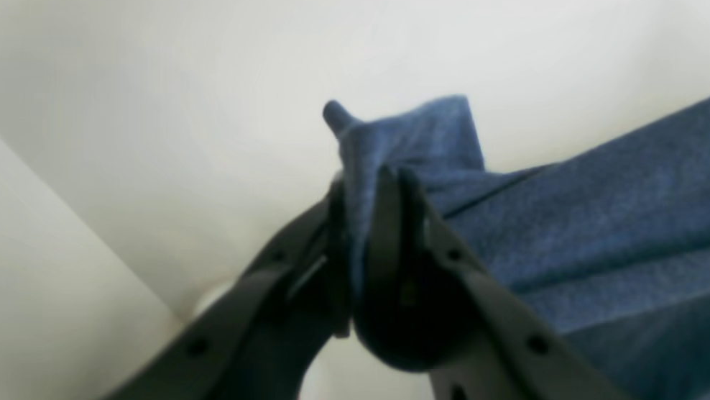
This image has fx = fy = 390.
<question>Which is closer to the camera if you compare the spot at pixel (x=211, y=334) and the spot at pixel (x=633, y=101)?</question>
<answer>the spot at pixel (x=211, y=334)</answer>
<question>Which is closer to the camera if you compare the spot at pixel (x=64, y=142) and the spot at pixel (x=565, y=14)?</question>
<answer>the spot at pixel (x=565, y=14)</answer>
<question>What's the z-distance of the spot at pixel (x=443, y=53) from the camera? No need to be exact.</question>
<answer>51 cm</answer>
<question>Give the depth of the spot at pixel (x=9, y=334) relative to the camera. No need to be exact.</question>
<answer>53 cm</answer>
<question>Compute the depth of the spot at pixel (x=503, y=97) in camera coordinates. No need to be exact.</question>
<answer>56 cm</answer>
